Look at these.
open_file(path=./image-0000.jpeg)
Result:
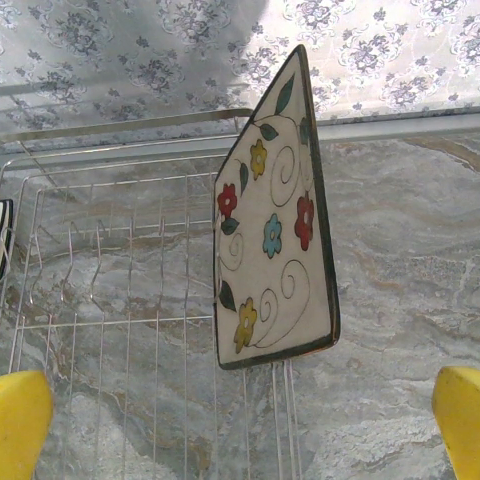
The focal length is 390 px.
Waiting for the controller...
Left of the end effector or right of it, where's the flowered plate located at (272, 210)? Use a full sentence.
To line up with the flowered plate located at (272, 210), the gripper must shift right.

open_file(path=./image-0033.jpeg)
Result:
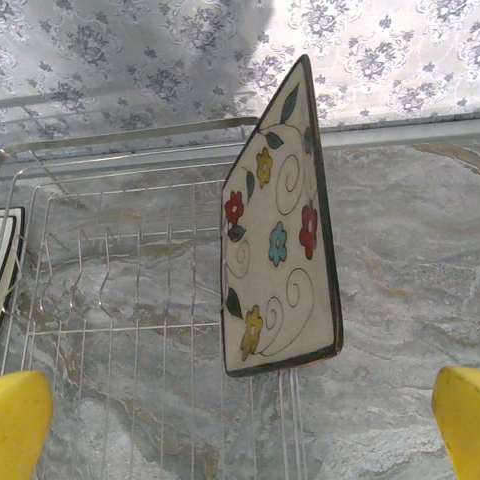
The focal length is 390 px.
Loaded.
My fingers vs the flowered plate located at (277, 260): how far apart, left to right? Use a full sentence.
To be in line with the flowered plate located at (277, 260), the fingertips should slide 31mm right.

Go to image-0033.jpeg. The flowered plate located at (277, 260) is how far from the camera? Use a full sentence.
The camera sees the flowered plate located at (277, 260) at a depth of 309mm.

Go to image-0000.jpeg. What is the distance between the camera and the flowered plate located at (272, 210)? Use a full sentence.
From the lens, the flowered plate located at (272, 210) is about 314mm away.

